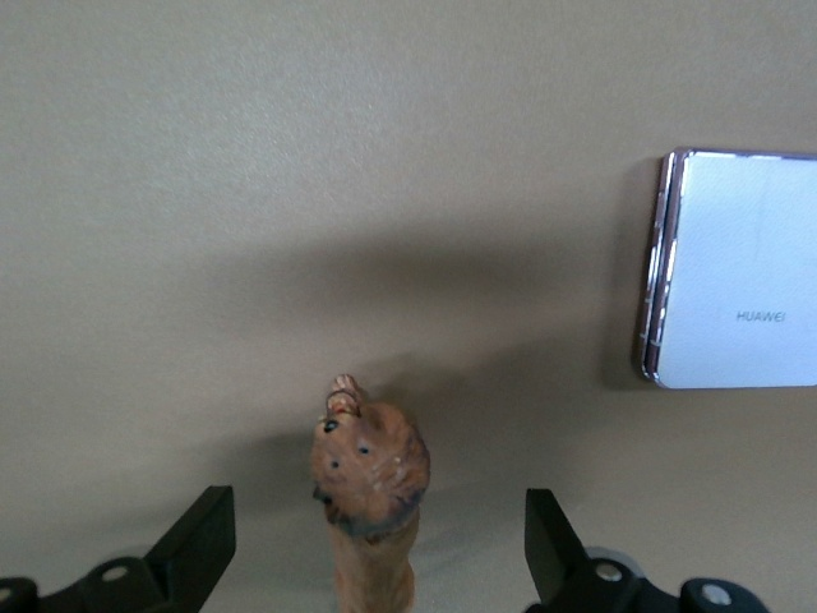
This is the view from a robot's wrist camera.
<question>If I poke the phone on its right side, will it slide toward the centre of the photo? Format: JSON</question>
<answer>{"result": "yes"}</answer>
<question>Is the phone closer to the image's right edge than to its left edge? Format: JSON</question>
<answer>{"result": "yes"}</answer>
